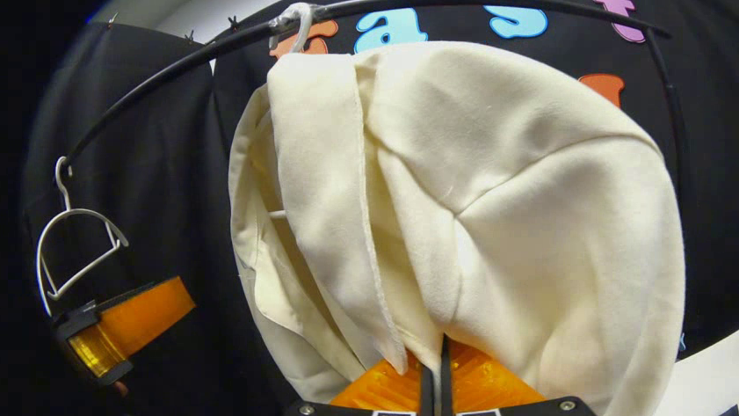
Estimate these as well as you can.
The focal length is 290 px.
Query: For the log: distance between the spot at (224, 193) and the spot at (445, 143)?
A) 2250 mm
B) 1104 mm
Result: B
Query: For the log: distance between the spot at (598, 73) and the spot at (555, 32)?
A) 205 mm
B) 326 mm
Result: A
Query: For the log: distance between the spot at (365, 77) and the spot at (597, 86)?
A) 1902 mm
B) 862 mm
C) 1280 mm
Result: B
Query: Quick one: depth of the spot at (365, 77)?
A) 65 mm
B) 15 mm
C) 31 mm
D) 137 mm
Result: D
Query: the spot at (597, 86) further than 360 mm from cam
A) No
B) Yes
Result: B
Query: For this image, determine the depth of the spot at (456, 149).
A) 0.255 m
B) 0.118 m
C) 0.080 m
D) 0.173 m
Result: B
